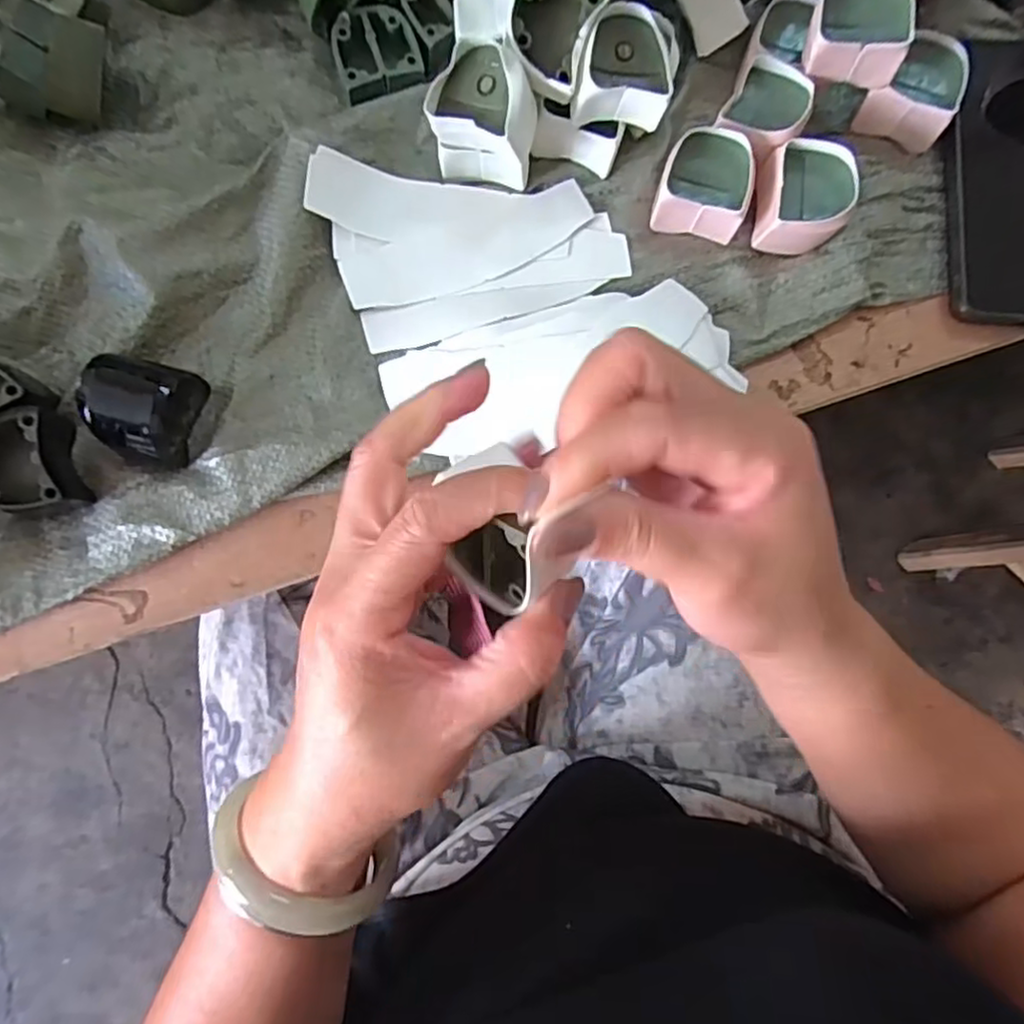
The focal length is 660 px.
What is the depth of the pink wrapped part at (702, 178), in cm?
34.4
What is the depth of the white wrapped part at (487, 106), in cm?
32.9
